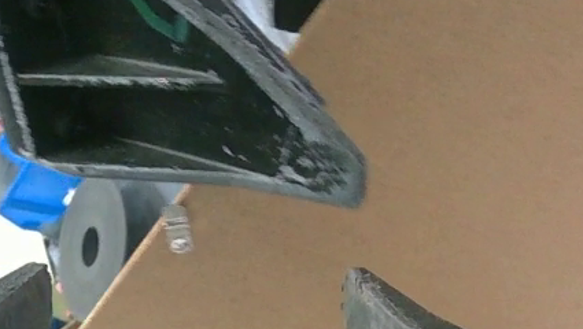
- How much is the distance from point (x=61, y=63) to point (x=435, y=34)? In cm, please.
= 10.1
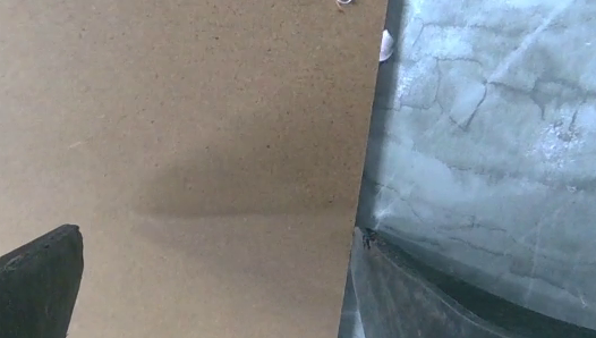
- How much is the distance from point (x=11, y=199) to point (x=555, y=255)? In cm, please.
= 17.1
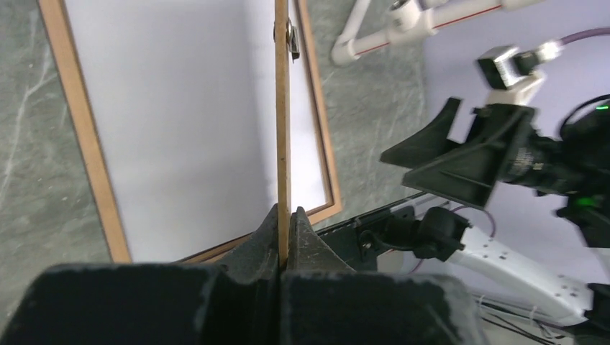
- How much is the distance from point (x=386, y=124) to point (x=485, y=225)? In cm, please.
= 37.7
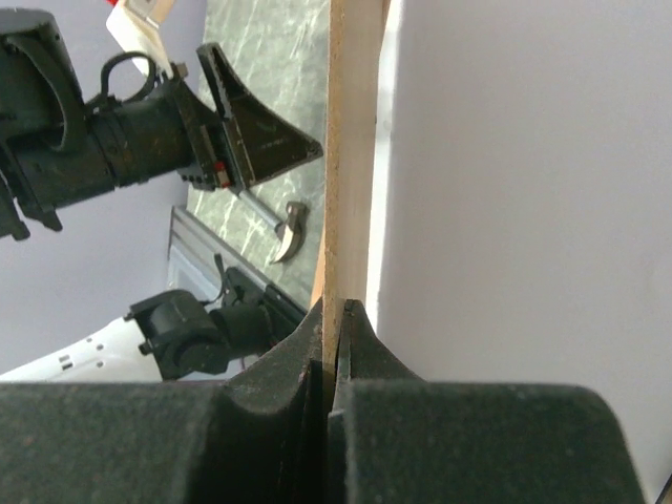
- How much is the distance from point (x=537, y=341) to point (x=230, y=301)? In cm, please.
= 40.8
